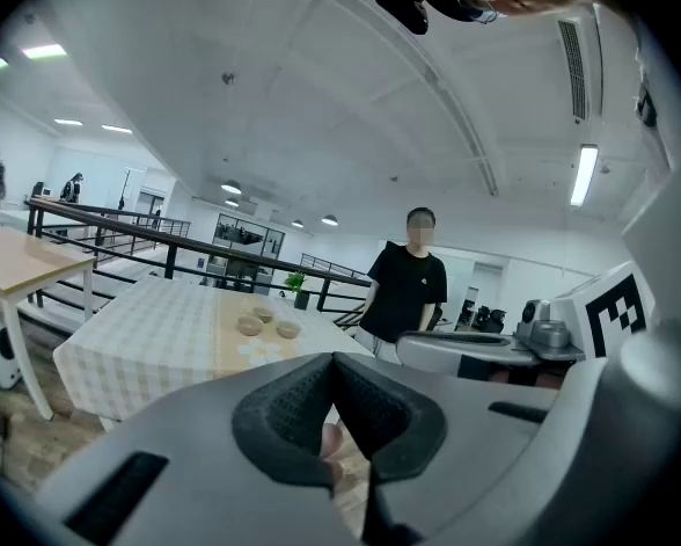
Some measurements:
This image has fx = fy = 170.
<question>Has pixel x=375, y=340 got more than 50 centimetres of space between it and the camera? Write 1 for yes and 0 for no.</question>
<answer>1</answer>
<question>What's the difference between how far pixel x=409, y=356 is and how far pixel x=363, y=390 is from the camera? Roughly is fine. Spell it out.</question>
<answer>six centimetres</answer>
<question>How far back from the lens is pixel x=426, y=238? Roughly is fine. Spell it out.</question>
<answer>one hundred eight centimetres</answer>
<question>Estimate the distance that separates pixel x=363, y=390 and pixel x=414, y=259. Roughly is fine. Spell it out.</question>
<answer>one hundred fourteen centimetres</answer>
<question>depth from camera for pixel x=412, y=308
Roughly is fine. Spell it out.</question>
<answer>one hundred seven centimetres</answer>
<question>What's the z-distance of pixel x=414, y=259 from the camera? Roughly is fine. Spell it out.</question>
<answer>one hundred ten centimetres</answer>
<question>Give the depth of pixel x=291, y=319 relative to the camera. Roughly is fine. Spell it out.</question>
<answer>one hundred centimetres</answer>
